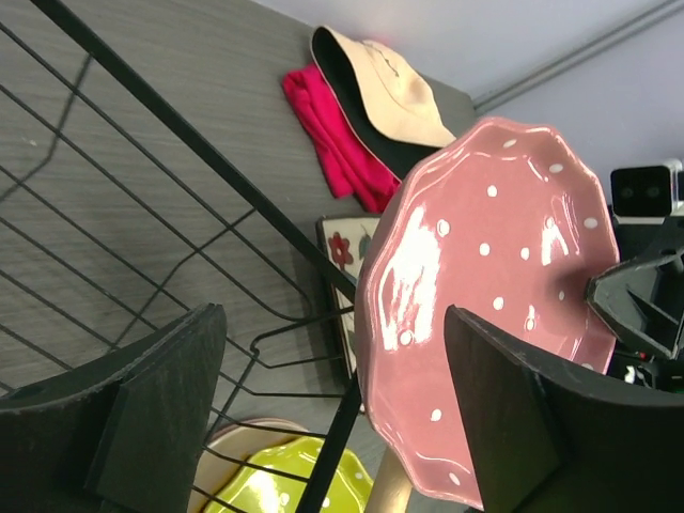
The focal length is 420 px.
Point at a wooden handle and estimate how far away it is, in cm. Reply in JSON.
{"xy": [390, 492], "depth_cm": 19.8}
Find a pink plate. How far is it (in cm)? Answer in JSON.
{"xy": [495, 229], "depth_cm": 21.9}
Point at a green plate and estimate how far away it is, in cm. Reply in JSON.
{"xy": [254, 491], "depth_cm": 32.0}
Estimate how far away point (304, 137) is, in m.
0.524
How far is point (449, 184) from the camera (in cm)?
19.8
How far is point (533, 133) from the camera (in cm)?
21.1
